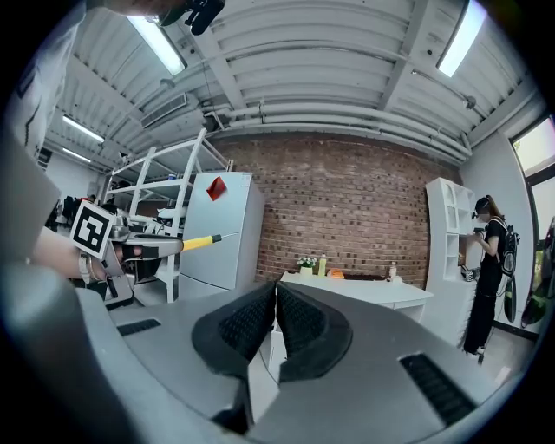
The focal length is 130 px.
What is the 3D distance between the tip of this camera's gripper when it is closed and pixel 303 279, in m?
1.10

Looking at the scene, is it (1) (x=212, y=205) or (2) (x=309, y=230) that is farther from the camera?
(2) (x=309, y=230)

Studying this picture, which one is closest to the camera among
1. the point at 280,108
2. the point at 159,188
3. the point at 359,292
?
the point at 359,292

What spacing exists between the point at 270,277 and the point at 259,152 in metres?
1.57

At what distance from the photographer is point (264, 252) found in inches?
55.67

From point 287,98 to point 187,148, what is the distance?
1412 mm

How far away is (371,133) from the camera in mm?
1350

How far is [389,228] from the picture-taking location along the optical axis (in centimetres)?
120.4

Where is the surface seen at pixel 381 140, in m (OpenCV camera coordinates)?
(1.439, -1.077, 1.361)

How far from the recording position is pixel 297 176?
1.49 metres

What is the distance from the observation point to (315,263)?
1.28 meters

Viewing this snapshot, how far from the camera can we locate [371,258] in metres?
1.20

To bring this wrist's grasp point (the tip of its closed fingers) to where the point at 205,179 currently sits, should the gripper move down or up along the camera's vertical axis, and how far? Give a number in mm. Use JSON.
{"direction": "up", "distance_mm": 367}

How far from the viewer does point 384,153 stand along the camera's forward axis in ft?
4.37

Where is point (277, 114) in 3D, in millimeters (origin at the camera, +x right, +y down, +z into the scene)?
(-4, -1318, 1388)

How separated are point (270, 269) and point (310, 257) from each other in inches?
17.30

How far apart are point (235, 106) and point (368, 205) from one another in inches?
82.17

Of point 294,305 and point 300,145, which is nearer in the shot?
point 294,305

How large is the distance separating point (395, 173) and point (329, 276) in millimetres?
1501

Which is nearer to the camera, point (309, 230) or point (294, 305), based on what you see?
point (294, 305)

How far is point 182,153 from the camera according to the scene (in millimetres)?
1182

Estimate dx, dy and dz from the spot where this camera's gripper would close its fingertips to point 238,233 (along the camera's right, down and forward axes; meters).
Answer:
(-0.254, 0.044, 0.740)

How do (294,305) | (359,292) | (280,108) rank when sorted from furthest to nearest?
(280,108), (359,292), (294,305)

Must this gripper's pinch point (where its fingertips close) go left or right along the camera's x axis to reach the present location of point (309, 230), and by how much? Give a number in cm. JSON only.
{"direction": "right", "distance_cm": 34.5}

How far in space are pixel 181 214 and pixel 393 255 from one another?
7.235ft

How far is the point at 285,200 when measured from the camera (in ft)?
4.81

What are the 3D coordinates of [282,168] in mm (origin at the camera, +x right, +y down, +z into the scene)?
(59, -614, 1536)
